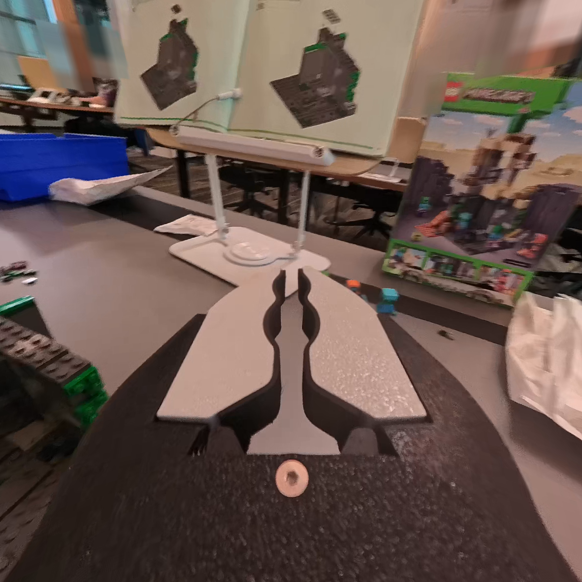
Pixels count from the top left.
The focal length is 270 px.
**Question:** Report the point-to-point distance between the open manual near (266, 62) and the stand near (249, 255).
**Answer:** 9.6 inches

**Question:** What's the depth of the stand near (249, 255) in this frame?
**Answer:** 16.9 inches

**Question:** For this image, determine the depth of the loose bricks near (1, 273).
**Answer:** 13.0 inches

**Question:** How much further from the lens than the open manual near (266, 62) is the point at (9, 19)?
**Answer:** 171.8 inches

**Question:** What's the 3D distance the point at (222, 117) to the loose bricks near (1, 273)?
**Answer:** 12.9 inches

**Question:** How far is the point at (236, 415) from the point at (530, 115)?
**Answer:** 17.2 inches

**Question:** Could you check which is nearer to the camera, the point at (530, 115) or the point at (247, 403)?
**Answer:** the point at (247, 403)

